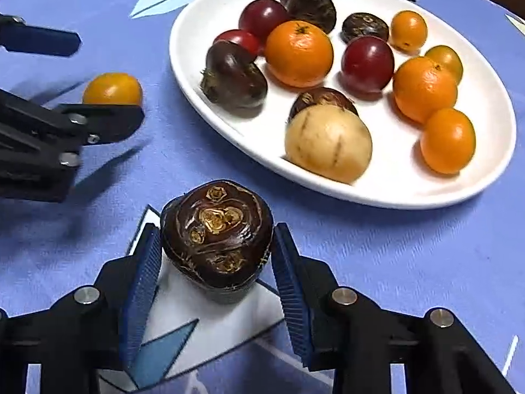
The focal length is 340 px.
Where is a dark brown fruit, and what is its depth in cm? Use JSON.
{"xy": [218, 240], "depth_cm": 10.9}
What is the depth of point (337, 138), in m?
0.129
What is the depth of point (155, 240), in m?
0.109
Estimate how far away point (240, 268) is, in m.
0.106
